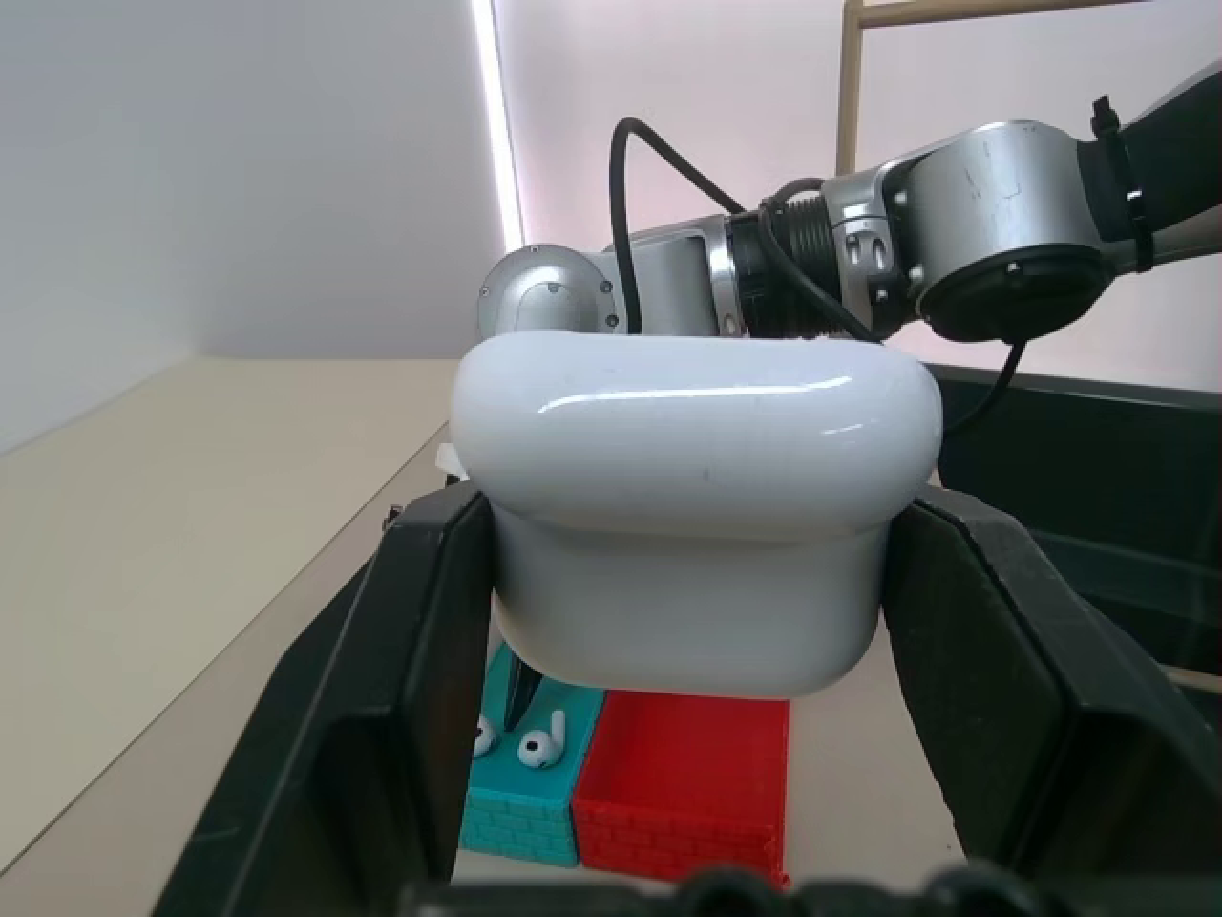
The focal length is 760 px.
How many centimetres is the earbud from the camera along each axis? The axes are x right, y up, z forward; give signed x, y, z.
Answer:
-2.8, -11.7, 30.3
